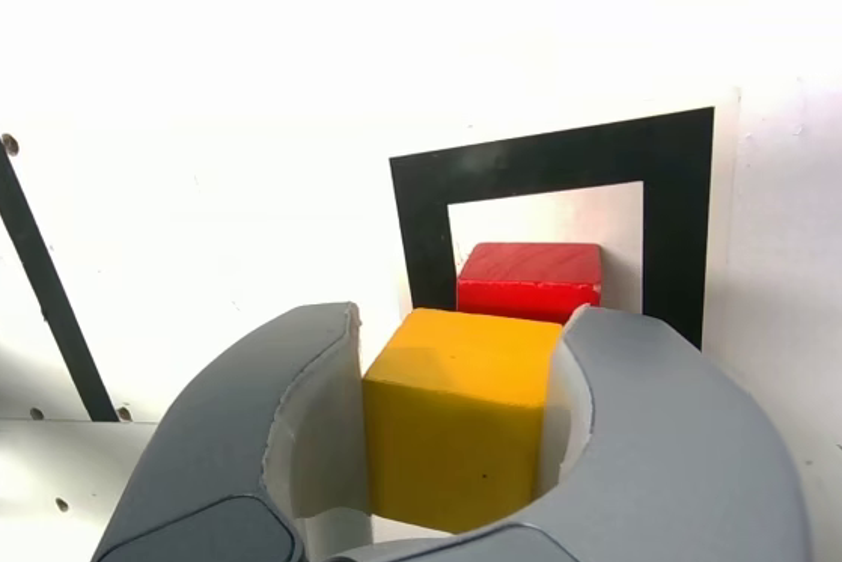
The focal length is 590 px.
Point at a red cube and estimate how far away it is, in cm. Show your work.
Position in the image: (538, 282)
Opposite edges: (459, 279), (600, 284)
Size in the image = √((600 − 459)² + (284 − 279)²) = 141 px
Real size ≈ 3.9 cm
Depth = focal length × real size / size in the image = 590 × 3.9 / 141 = 16.3 cm
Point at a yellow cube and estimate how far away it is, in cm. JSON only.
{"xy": [455, 482], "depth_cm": 12.7}
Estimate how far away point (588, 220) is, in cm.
18.9
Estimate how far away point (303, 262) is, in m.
0.230
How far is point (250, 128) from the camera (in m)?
0.213
